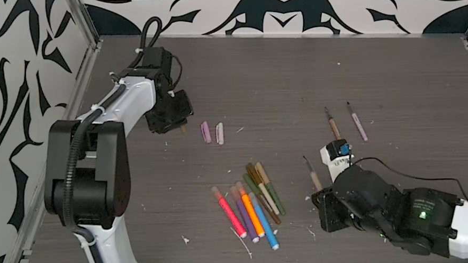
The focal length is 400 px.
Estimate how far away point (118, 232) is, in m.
0.56
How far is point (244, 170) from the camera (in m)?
0.95
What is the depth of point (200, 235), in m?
0.86
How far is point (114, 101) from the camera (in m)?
0.60
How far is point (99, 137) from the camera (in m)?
0.52
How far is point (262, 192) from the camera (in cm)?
90.9
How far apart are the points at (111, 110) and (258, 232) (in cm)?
44.1
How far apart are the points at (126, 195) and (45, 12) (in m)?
0.69
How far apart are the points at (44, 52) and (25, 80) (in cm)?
10.7
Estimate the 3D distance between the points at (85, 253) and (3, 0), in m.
0.60
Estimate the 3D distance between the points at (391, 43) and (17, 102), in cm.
103.3
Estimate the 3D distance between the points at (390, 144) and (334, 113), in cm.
16.1
